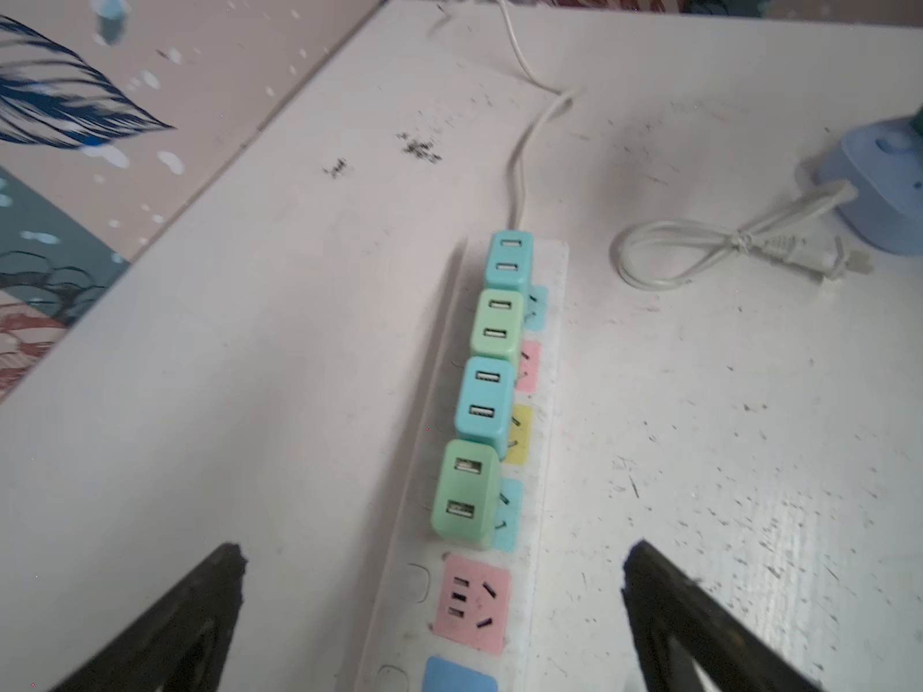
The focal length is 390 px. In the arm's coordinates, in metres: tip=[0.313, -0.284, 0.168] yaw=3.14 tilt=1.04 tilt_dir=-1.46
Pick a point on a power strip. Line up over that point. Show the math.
Power strip: at (435, 572)
Going straight down, the gripper lands at: (476, 581)
Offset right in the picture ~ -0.021 m
Offset up in the picture ~ 0.004 m
Picture right, in the arm's axes = (cos(yaw), sin(yaw)) = (cos(3.14), sin(3.14)) = (-1.000, 0.002)
Picture up, in the arm's axes = (-sin(yaw), cos(yaw)) = (-0.002, -1.000)
Move = offset right * picture right + offset up * picture up = -0.021 * (-1.000, 0.002) + 0.004 * (-0.002, -1.000) = (0.021, -0.004) m
New position = tip + move = (0.313, -0.284) + (0.021, -0.004) = (0.334, -0.288) m
Distance to move = sqrt(0.021**2 + (-0.004)**2) = 0.021 m
Lined up before the move (within 0.02 m)? 0.021 >= 0.02, so no
